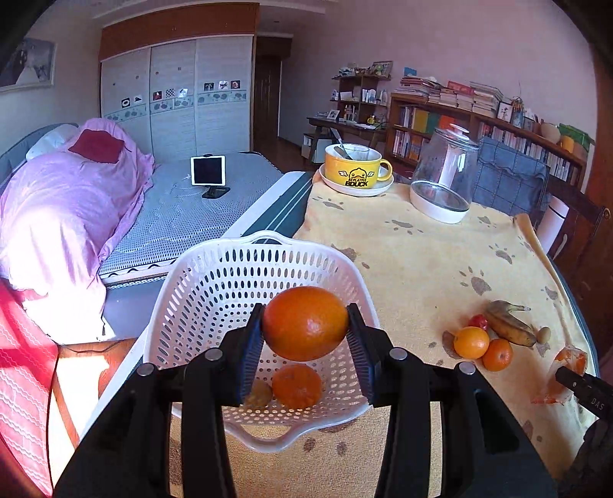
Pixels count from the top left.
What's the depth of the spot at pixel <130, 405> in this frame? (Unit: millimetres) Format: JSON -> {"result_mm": 47}
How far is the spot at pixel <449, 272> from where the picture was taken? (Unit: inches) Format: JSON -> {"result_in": 12.5}
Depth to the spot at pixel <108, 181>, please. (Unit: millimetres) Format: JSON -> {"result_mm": 899}
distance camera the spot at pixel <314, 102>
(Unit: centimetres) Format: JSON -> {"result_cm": 323.2}
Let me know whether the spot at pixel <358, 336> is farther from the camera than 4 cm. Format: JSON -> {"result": true}
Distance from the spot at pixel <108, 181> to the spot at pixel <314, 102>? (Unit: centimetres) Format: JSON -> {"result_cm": 329.5}
